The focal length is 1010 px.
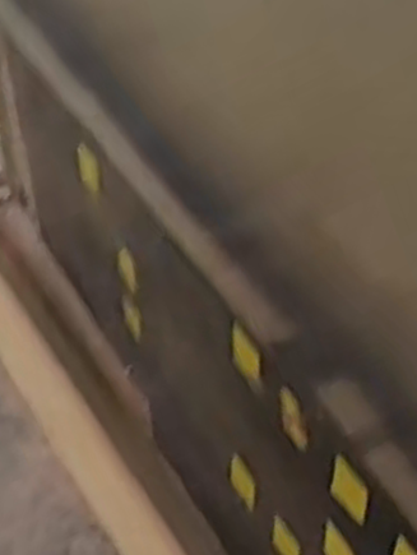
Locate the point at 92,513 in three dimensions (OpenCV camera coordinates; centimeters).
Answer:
(-21.1, 42.7, 178.8)

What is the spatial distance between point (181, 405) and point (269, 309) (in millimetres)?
645

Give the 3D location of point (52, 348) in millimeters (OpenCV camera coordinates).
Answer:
(-300, 138, 1941)

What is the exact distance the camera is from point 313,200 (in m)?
1.14

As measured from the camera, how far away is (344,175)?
1098mm

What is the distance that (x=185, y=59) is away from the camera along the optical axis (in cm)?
121.8

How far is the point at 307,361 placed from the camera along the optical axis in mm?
954

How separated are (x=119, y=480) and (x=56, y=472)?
0.19 m

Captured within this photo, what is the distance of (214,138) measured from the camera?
3.991 feet

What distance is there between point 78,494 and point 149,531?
0.22 metres

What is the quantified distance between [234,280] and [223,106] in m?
0.26

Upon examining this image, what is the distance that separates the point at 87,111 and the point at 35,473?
2.764 ft

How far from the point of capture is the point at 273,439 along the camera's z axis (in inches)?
51.20

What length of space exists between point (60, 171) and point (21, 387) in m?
0.41

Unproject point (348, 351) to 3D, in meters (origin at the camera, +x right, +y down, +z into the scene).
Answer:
(0.130, 0.069, 0.940)

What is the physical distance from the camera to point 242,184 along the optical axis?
1.20m

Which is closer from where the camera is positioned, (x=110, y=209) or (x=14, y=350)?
(x=110, y=209)

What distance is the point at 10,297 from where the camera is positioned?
79.54 inches

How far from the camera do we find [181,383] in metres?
1.56
